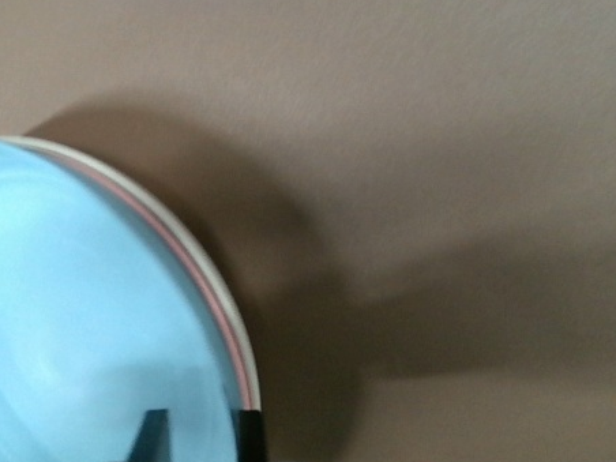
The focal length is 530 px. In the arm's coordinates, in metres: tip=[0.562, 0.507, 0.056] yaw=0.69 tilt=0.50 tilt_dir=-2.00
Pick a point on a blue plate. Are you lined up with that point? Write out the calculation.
Blue plate: at (45, 307)
Going straight down, the gripper lands at: (265, 359)
Offset right in the image ≈ -0.089 m
Offset up in the image ≈ 0.014 m
Image right, in the arm's axes = (cos(yaw), sin(yaw)) = (cos(0.69), sin(0.69)) = (0.771, 0.637)
Image up, in the arm's axes = (-sin(yaw), cos(yaw)) = (-0.637, 0.771)
Move = offset right × image right + offset up × image up = -0.089 × (0.771, 0.637) + 0.014 × (-0.637, 0.771) = (-0.078, -0.046) m
New position = tip + move = (0.562, 0.507) + (-0.078, -0.046) = (0.484, 0.461) m
Length of the move = √((-0.078)² + (-0.046)²) = 0.091 m
Lined up (within 0.02 m)? 0.091 ≥ 0.02, so no
